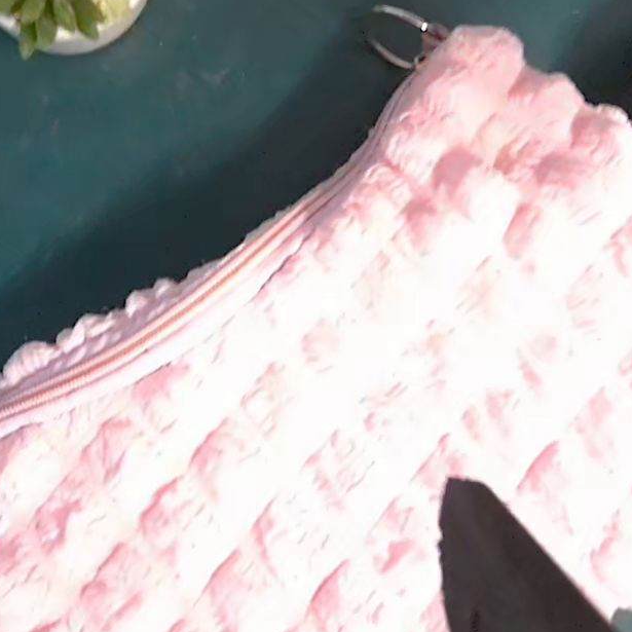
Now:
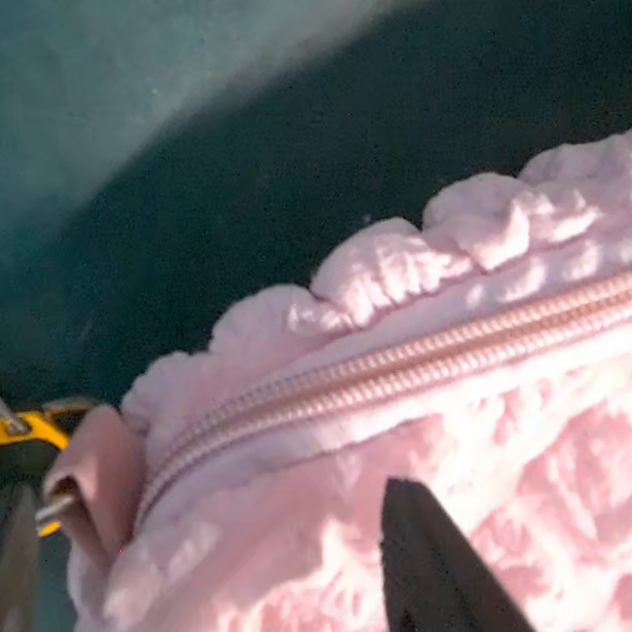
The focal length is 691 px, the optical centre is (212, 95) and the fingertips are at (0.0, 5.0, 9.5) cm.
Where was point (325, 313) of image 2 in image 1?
[1, 383]
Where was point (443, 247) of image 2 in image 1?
[51, 345]
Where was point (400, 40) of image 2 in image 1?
[106, 248]
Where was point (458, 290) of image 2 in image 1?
[53, 364]
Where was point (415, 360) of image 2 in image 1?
[23, 398]
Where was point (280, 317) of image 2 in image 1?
out of view
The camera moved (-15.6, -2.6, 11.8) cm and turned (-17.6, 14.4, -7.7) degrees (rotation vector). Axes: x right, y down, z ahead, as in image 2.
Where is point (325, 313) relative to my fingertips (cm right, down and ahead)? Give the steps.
Same point in image 1: (1, 383)
Lens distortion: small
Without the rotation = (1, 383) rotated by (17.6, -14.4, 7.7) degrees = (-211, 131)
Disparity in x = -211 - 325 = -536 px
Pixels from centre = -211 - 212 = -423 px
Depth = (focal length · move right - pixels from centre · move ahead) / disparity = (691 · (-15.6) - (-423) · 11.8) / (-536) = (-10779.6 - (-4991.4)) / (-536) = -5788.2 / (-536) = 10.8 cm
Right of the camera ≈ 1.8 cm
Down from the camera ≈ 3.2 cm
Offset = (right, down, depth) - fingertips = (1.8, 3.2, 10.8) - (0.0, 5.0, 9.5) = (1.8, -1.8, 1.3) cm
Would closing now pinch that exact spot? no
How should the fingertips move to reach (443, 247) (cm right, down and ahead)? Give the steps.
Same point in image 1: (51, 345)
Lens distortion: small
Without the rotation = (51, 345) rotated by (17.6, -14.4, 7.7) degrees = (-153, 99)
Disparity in x = -153 - 443 = -596 px
Pixels from centre = -153 - 212 = -365 px
Depth = (focal length · move right - pixels from centre · move ahead) / disparity = (691 · (-15.6) - (-365) · 11.8) / (-596) = (-10779.6 - (-4307)) / (-596) = -6472.6 / (-596) = 10.9 cm
Right of the camera ≈ 3.7 cm
Down from the camera ≈ 2.2 cm
Offset = (right, down, depth) - fingertips = (3.7, 2.2, 10.9) - (0.0, 5.0, 9.5) = (3.7, -2.8, 1.4) cm
Would closing now pinch that exact spot? no
